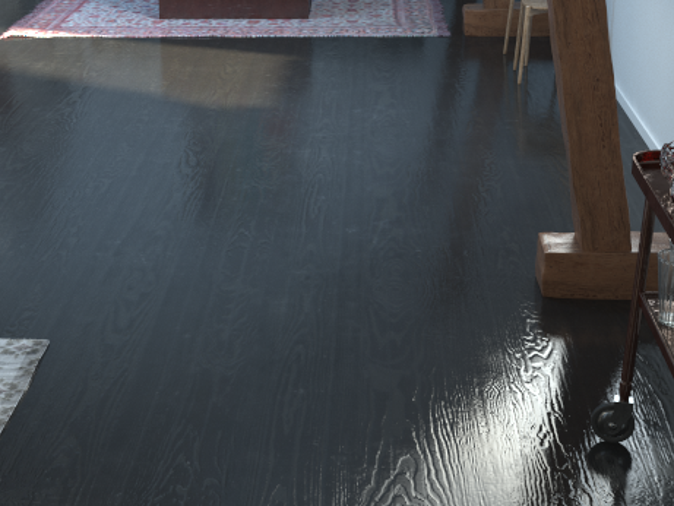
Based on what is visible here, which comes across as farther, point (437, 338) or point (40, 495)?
point (437, 338)

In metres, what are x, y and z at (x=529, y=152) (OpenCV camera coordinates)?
(0.78, -0.41, 5.35)

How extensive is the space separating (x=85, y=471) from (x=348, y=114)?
3.08 metres

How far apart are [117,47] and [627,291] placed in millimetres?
3969

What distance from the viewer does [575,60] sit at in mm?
3751

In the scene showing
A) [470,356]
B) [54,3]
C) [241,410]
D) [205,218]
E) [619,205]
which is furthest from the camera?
[54,3]

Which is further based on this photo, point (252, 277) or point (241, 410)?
point (252, 277)

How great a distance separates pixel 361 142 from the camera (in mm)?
5475

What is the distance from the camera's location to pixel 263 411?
3.36 metres

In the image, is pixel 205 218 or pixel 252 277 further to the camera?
pixel 205 218

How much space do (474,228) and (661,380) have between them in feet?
3.82

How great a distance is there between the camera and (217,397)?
3.42 meters

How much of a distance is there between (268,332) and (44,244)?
41.0 inches

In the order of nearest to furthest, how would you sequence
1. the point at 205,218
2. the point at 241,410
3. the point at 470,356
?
1. the point at 241,410
2. the point at 470,356
3. the point at 205,218

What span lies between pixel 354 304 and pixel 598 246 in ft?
2.46

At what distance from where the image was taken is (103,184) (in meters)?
4.97

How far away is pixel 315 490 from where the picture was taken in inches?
119

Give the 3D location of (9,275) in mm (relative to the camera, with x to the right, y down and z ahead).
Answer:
(-1059, 75, 4151)

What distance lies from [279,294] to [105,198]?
1.11 m

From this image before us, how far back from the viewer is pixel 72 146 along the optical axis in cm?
542

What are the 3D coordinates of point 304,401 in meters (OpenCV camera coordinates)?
(-0.09, 0.38, 3.41)

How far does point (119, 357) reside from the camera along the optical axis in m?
3.63

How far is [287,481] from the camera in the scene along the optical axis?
305 centimetres
